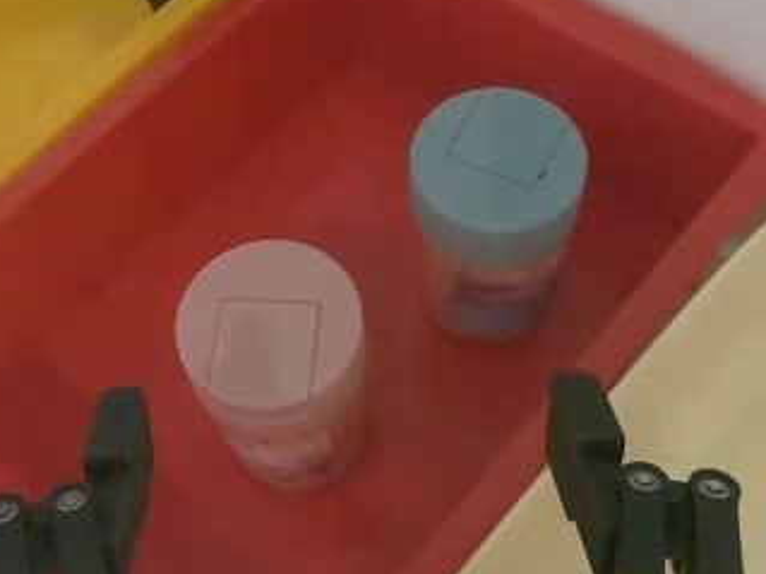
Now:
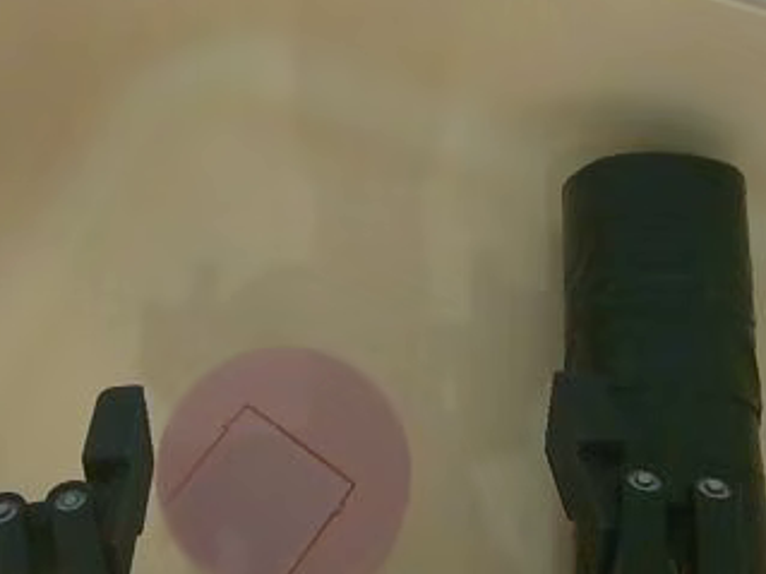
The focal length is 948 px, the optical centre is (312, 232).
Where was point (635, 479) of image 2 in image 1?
on the gripper
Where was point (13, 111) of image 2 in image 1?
[672, 380]
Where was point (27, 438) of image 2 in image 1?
out of view
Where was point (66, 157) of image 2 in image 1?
[672, 414]
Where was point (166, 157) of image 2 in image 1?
[765, 439]
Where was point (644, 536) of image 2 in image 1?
on the gripper
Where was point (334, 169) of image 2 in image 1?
out of view
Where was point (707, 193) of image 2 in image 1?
out of view
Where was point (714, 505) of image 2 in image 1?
on the gripper
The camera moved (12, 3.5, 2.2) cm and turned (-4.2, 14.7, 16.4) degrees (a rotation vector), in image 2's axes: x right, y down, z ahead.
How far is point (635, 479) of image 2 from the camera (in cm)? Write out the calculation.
Same point in image 1: it moves with the camera, so can't triangulate
Depth ~ 14.9 cm
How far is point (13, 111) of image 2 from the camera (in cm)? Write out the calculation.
Same point in image 1: (672, 380)
Lens distortion: small
Corrected for the turn = (672, 380) rotated by (4.2, -14.7, -16.4) degrees = (430, 236)
Shift in x = 430 - 13 = 417 px
Pixels from centre = 430 - 312 = 118 px
Depth = (focal length * move right - pixels from centre * move ahead) / shift = (948 * 12 - 118 * 2.2) / 417 = (11376 - 259.6) / 417 = 11116.4 / 417 = 26.7 cm
